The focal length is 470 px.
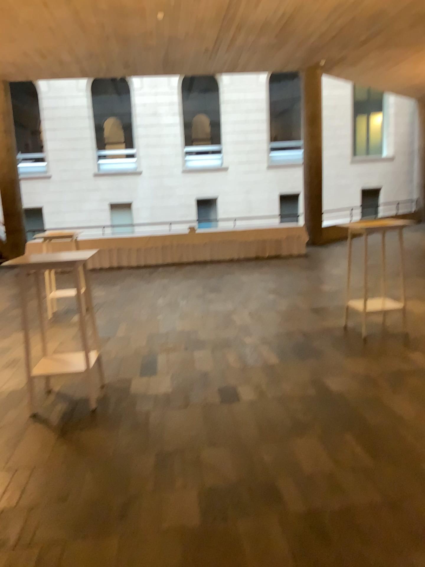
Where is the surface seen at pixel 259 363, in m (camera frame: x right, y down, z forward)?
(0.45, 0.82, 4.51)

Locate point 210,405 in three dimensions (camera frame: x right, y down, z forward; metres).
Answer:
(-0.01, 0.99, 3.63)

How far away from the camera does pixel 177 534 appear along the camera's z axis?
224cm

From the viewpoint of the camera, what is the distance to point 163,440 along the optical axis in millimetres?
3129

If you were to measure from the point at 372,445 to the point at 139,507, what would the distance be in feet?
4.87

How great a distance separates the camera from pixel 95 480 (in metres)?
2.72

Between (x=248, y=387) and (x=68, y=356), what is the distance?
153cm

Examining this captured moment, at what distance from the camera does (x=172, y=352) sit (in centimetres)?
494

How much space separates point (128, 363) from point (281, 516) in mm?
2628

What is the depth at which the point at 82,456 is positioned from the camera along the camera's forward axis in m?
3.00

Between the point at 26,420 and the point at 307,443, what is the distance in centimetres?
208

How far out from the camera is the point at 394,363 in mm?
4316

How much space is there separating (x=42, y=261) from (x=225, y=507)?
2209mm

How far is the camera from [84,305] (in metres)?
3.75

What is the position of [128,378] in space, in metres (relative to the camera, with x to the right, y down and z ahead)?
(-0.76, 0.92, 4.27)

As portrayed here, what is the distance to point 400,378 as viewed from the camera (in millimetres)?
3967

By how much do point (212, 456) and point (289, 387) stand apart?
3.93ft

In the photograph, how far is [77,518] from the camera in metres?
2.40
